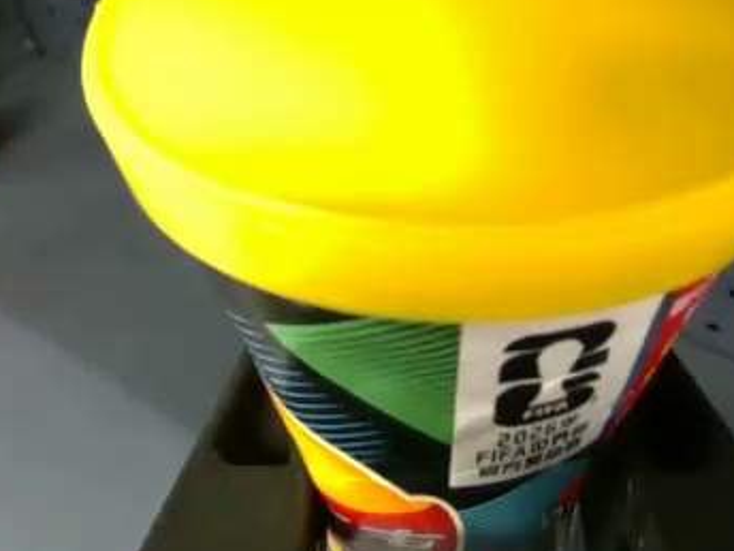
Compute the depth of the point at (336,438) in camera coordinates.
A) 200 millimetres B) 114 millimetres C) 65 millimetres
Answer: C)
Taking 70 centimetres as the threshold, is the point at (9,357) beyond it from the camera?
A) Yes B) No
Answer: B)
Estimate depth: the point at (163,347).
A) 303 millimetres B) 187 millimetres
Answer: A)
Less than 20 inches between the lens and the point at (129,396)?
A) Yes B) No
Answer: A)
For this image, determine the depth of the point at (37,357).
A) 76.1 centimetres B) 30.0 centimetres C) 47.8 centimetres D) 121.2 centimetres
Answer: B)
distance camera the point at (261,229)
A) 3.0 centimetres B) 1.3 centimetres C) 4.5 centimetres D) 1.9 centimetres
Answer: C)
